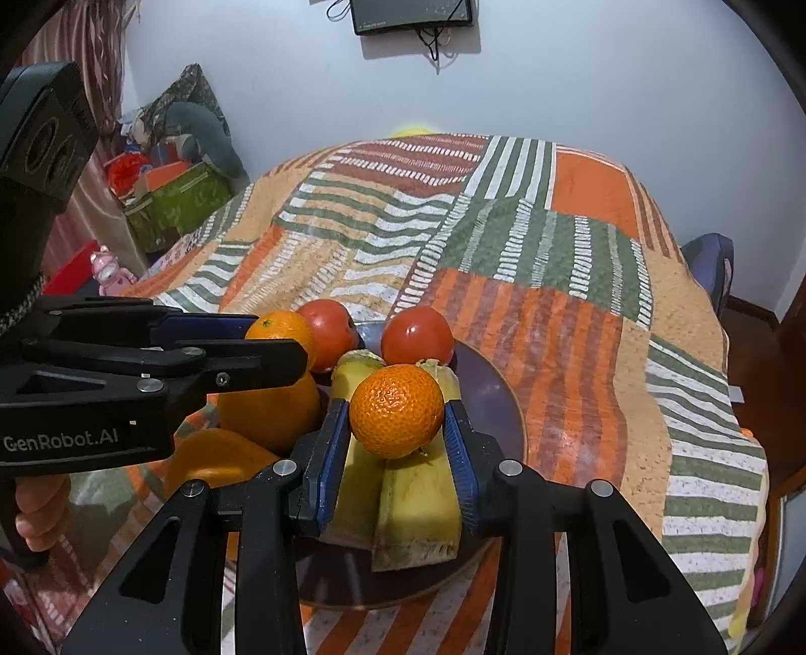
(1) Grasp planning: width of the small orange at pixel (x=398, y=405), in centimeters?
Solution: approx. 3.5cm
(2) Measure how far the plate at pixel (x=334, y=576) and the small orange at pixel (x=398, y=405) are from each other. [centimeters]
Solution: approx. 9.1cm
